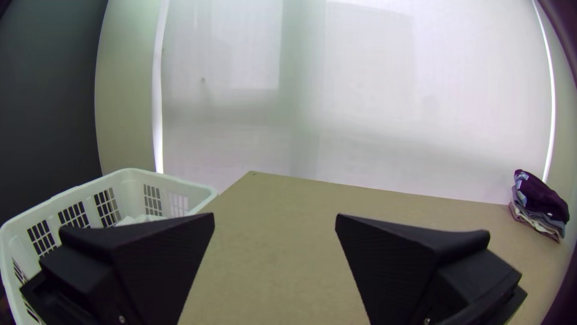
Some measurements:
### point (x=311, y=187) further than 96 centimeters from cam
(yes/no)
No.

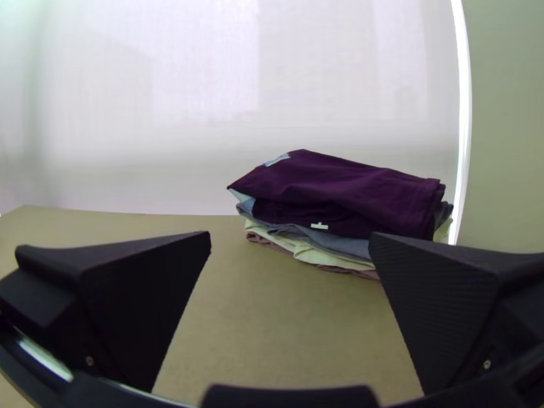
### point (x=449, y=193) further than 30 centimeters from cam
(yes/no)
Yes.

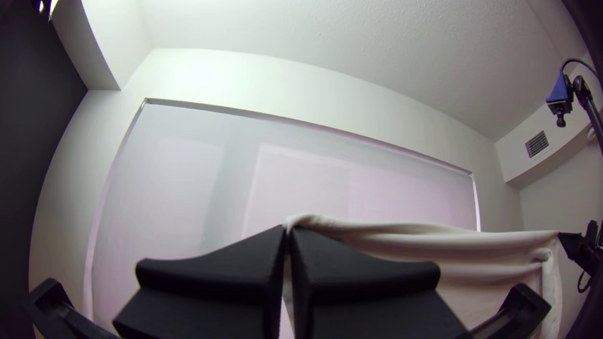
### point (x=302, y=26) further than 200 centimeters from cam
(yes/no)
No.

